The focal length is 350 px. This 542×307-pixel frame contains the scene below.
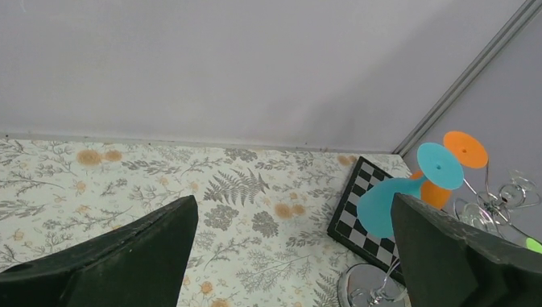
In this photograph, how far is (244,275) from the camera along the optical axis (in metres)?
0.609

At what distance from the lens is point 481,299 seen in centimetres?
7.3

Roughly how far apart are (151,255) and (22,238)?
0.536m

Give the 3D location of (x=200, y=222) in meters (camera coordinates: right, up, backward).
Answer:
(-0.127, -0.128, -0.647)

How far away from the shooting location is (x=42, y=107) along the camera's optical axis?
625 mm

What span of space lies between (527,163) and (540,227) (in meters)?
0.153

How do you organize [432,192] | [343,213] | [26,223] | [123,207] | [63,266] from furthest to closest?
[343,213] > [123,207] > [26,223] > [432,192] > [63,266]

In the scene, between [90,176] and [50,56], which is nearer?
[50,56]

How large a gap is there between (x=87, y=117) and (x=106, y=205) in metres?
0.175

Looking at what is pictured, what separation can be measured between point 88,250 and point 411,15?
2.545 ft

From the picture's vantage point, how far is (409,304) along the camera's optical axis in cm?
69.4

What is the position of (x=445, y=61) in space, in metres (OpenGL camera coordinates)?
(0.447, 0.235, -0.851)

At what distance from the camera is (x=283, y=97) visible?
779mm

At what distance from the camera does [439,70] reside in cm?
86.7

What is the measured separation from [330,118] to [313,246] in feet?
1.104

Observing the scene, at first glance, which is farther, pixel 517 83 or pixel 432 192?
pixel 517 83

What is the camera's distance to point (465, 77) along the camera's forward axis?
902 millimetres

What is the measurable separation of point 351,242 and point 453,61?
53.8 cm

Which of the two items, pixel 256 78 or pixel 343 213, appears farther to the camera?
pixel 343 213

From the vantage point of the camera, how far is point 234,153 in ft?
2.659

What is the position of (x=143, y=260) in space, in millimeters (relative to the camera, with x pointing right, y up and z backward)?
(-36, -31, -101)

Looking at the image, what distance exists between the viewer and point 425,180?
1.580ft

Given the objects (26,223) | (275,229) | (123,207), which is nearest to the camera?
(26,223)
